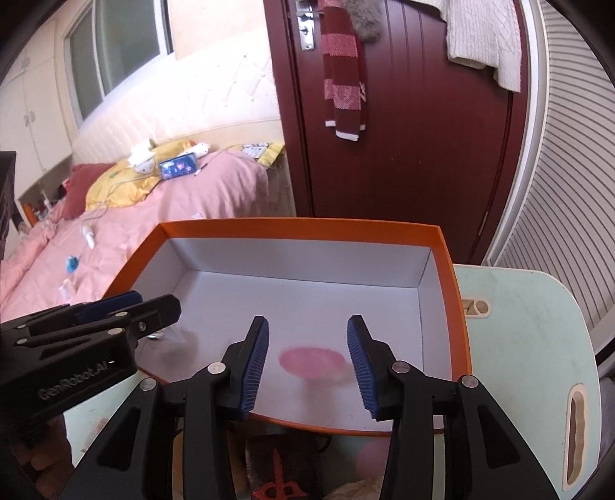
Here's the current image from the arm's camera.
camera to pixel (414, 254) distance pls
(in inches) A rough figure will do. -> Looks like 6 in.
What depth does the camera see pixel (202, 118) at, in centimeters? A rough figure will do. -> The depth is 73 cm.
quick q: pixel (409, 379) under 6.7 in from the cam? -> Yes.
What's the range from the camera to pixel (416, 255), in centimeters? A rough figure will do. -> The camera is 17 cm from pixel (416, 255).
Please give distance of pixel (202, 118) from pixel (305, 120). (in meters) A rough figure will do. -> 0.42 m
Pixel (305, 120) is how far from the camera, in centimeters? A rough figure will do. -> The depth is 67 cm.
